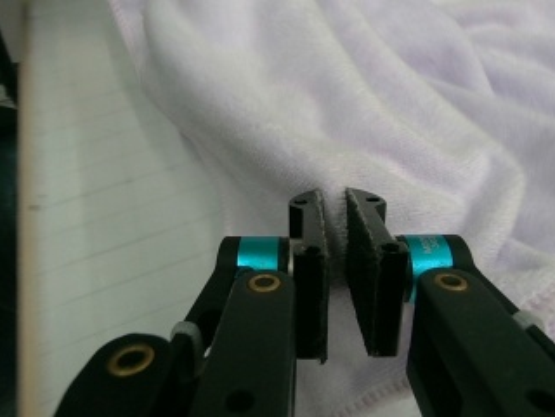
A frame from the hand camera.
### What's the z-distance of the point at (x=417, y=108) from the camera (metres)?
Estimated at 0.177 metres.

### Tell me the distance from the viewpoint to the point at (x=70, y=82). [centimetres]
Looks like 25.9 centimetres.

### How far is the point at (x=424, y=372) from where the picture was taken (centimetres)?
It's roughly 6.9 centimetres from the lens.

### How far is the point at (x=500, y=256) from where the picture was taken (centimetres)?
15.3 centimetres.

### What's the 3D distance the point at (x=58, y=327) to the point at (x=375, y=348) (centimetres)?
Straight line: 14.4 centimetres.

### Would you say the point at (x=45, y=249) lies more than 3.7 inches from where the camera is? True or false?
true

